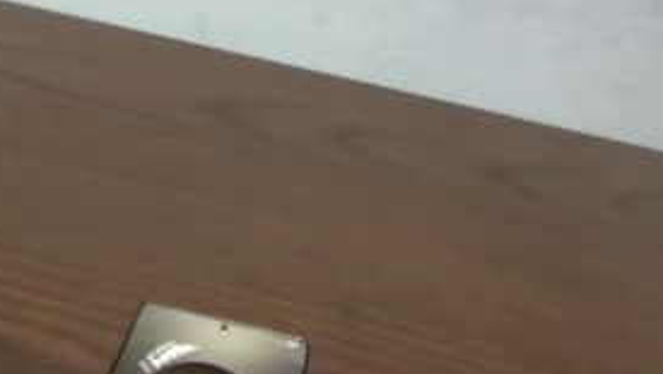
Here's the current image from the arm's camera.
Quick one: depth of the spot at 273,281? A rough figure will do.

390 mm

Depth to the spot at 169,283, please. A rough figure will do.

367 mm

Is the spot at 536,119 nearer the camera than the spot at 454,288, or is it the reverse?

The spot at 454,288

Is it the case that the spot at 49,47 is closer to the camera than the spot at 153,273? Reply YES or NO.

NO

